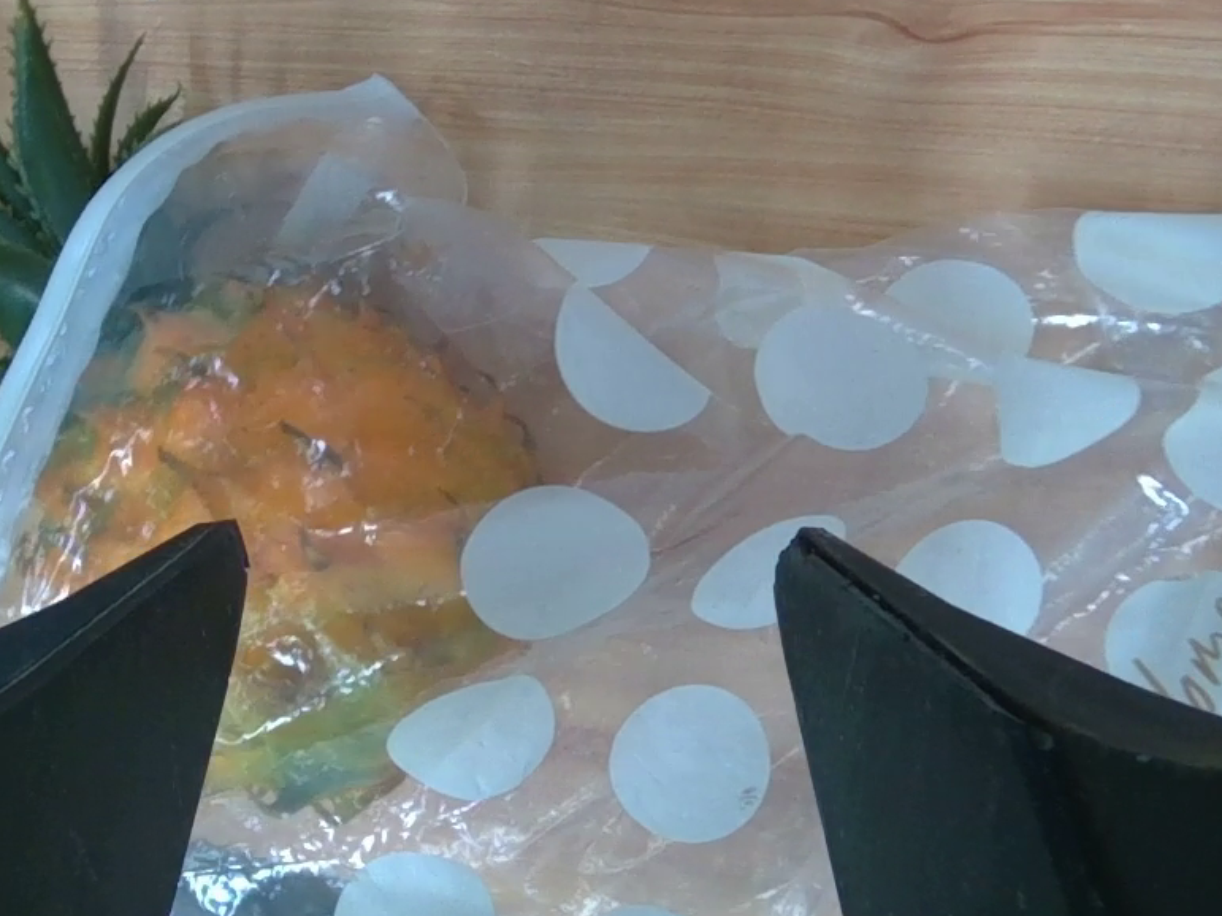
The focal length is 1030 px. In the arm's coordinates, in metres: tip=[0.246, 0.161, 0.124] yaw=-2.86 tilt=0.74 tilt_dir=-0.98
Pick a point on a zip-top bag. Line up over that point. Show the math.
Zip-top bag: pixel (981, 457)
Going straight down, the gripper lands at: (615, 430)
Error right in the image ≈ 0.081 m
Error up in the image ≈ -0.005 m
Image right, in the arm's axes = (cos(yaw), sin(yaw)) = (cos(-2.86), sin(-2.86)) = (-0.961, -0.278)
Image up, in the arm's axes = (-sin(yaw), cos(yaw)) = (0.278, -0.961)
Move = error right × image right + error up × image up = 0.081 × (-0.961, -0.278) + (-0.005) × (0.278, -0.961) = (-0.079, -0.018) m
Target = tip + move = (0.246, 0.161) + (-0.079, -0.018) = (0.167, 0.143) m
Distance to move = √((-0.079)² + (-0.018)²) = 0.081 m
Lined up before the move (within 0.02 m)? 0.081 ≥ 0.02, so no
